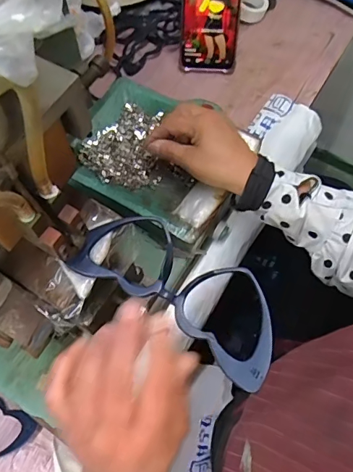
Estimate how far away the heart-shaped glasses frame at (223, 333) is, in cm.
27.8
